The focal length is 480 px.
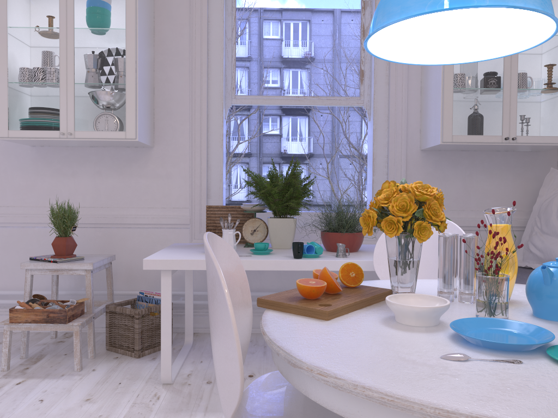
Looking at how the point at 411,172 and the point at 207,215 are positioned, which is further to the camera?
the point at 411,172

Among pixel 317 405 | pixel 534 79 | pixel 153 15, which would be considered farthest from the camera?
pixel 153 15

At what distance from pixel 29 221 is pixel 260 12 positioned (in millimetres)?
2124

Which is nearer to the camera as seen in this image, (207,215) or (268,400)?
(268,400)

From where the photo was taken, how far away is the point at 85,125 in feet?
9.31

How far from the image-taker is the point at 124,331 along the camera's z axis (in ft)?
9.09

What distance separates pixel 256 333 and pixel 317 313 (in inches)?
84.4

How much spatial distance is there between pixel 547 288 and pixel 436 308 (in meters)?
0.30

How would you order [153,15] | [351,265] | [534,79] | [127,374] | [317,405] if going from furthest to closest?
[153,15] > [534,79] > [127,374] > [351,265] > [317,405]

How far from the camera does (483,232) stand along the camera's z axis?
130 inches

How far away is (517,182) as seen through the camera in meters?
3.29

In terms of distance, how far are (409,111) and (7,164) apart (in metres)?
2.72

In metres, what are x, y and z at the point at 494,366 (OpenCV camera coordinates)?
(0.38, 0.28, 0.85)

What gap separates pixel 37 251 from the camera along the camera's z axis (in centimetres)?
325

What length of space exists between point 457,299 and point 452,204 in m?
2.03

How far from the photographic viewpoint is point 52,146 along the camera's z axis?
3229 mm

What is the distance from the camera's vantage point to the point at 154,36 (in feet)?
10.6

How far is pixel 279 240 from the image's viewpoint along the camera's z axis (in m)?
2.70

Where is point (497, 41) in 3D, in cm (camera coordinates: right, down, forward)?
(76, -58, 168)

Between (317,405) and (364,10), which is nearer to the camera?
(317,405)

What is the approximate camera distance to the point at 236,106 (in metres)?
6.56

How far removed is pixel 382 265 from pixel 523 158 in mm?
1804

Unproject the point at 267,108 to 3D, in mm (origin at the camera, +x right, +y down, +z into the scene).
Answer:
(-152, -1367, 6569)
